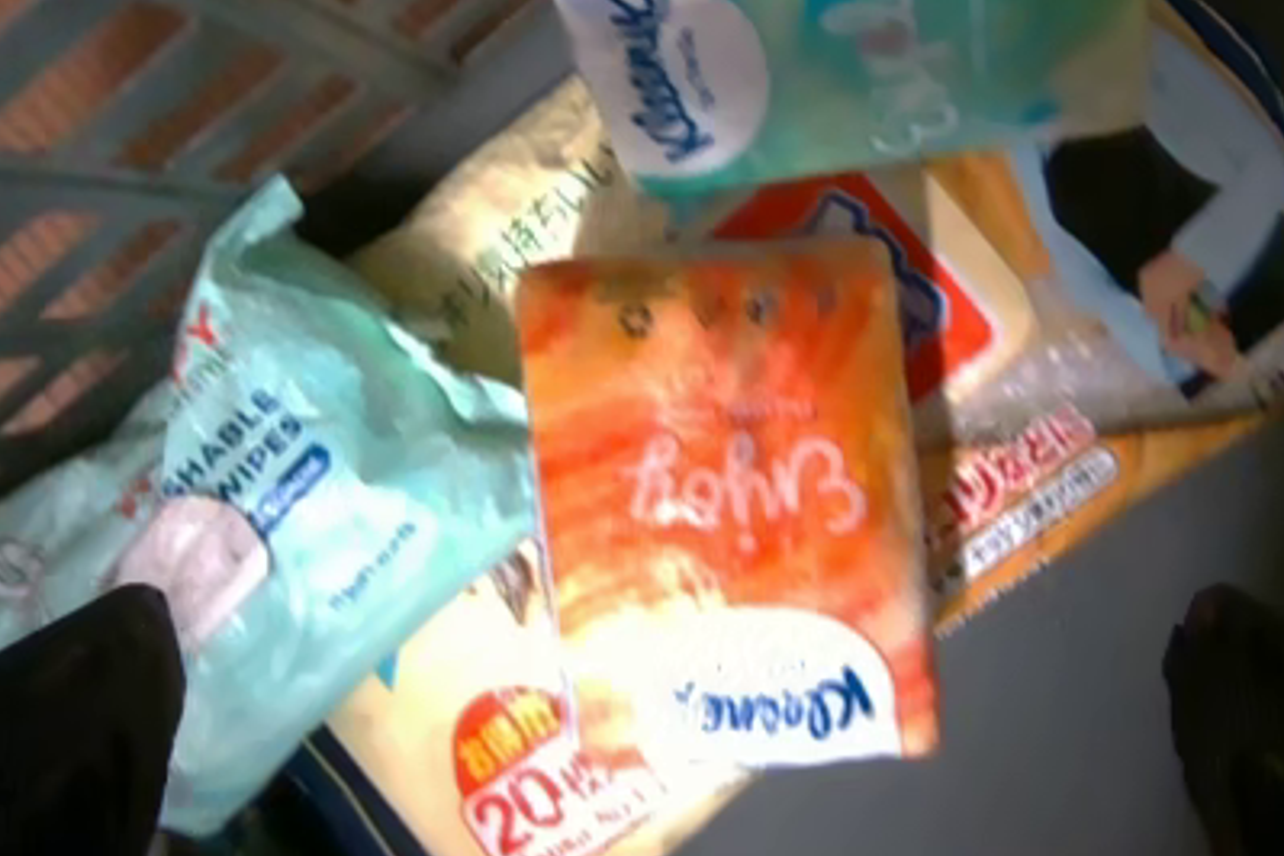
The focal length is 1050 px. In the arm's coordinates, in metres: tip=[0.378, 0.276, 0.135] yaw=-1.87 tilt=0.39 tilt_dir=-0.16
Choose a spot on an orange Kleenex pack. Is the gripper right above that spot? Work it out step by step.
Orange Kleenex pack: at (722, 490)
Spot straight below the gripper: (675, 500)
Gap right in the image ~ 0.007 m
Gap up in the image ~ 0.001 m
Image right, in the arm's axes = (cos(yaw), sin(yaw)) = (cos(-1.87), sin(-1.87)) = (-0.295, -0.956)
Image up, in the arm's axes = (-sin(yaw), cos(yaw)) = (0.956, -0.295)
Move = gap right * image right + gap up * image up = 0.007 * (-0.295, -0.956) + 0.001 * (0.956, -0.295) = (-0.001, -0.007) m
New position = tip + move = (0.378, 0.276) + (-0.001, -0.007) = (0.377, 0.269) m
Distance to move = sqrt((-0.001)**2 + (-0.007)**2) = 0.007 m
Lined up (within 0.02 m)? 0.007 < 0.02, so yes
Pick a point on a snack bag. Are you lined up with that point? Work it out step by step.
Snack bag: at (1237, 281)
Spot straight below the gripper: (675, 500)
Gap right in the image ~ 0.086 m
Gap up in the image ~ 0.030 m
Image right, in the arm's axes = (cos(yaw), sin(yaw)) = (cos(-1.87), sin(-1.87)) = (-0.295, -0.956)
Image up, in the arm's axes = (-sin(yaw), cos(yaw)) = (0.956, -0.295)
Move = gap right * image right + gap up * image up = 0.086 * (-0.295, -0.956) + 0.030 * (0.956, -0.295) = (0.003, -0.091) m
New position = tip + move = (0.378, 0.276) + (0.003, -0.091) = (0.381, 0.185) m
Distance to move = sqrt(0.003**2 + (-0.091)**2) = 0.091 m
Lined up (within 0.02 m)? 0.091 >= 0.02, so no
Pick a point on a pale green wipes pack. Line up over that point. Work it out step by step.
Pale green wipes pack: at (223, 503)
Spot straight below the gripper: (675, 500)
Gap right in the image ~ -0.073 m
Gap up in the image ~ -0.008 m
Image right, in the arm's axes = (cos(yaw), sin(yaw)) = (cos(-1.87), sin(-1.87)) = (-0.295, -0.956)
Image up, in the arm's axes = (-sin(yaw), cos(yaw)) = (0.956, -0.295)
Move = gap right * image right + gap up * image up = -0.073 * (-0.295, -0.956) + (-0.008) * (0.956, -0.295) = (0.014, 0.072) m
New position = tip + move = (0.378, 0.276) + (0.014, 0.072) = (0.392, 0.348) m
Distance to move = sqrt(0.014**2 + 0.072**2) = 0.073 m
Lined up to begin with (within 0.02 m)? 0.073 >= 0.02, so no
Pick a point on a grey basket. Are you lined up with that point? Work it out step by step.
Grey basket: at (11, 85)
Spot straight below the gripper: (675, 500)
Gap right in the image ~ -0.068 m
Gap up in the image ~ 0.052 m
Image right, in the arm's axes = (cos(yaw), sin(yaw)) = (cos(-1.87), sin(-1.87)) = (-0.295, -0.956)
Image up, in the arm's axes = (-sin(yaw), cos(yaw)) = (0.956, -0.295)
Move = gap right * image right + gap up * image up = -0.068 * (-0.295, -0.956) + 0.052 * (0.956, -0.295) = (0.070, 0.050) m
New position = tip + move = (0.378, 0.276) + (0.070, 0.050) = (0.448, 0.326) m
Distance to move = sqrt(0.070**2 + 0.050**2) = 0.086 m
Lined up (within 0.02 m)? 0.086 >= 0.02, so no
